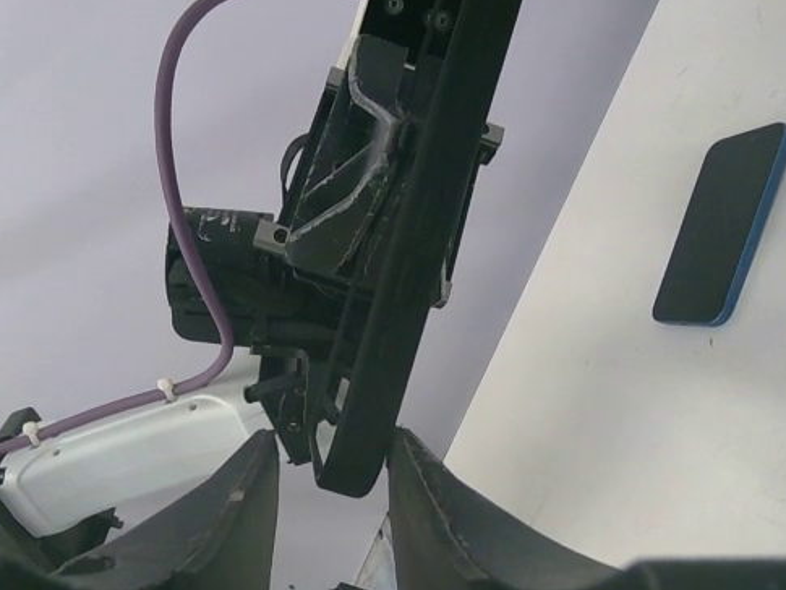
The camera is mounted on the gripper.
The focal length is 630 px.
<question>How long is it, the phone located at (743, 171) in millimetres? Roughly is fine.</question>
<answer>approx. 145mm</answer>
